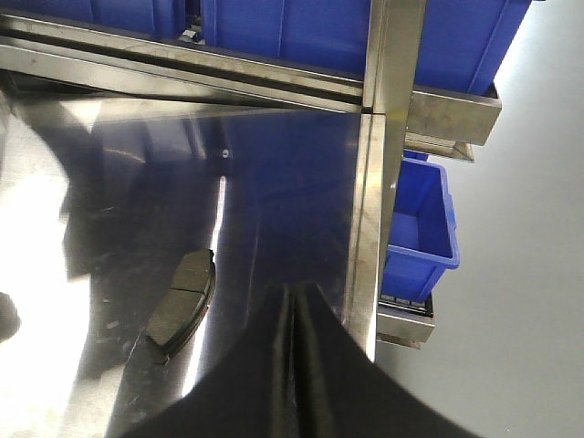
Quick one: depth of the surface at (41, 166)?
55.0 centimeters.
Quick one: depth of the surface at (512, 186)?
177.9 centimeters.
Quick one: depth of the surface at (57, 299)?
39.8 centimeters.
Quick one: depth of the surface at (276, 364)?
7.9 centimeters.
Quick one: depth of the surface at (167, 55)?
68.1 centimeters.
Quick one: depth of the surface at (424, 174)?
124.7 centimeters.
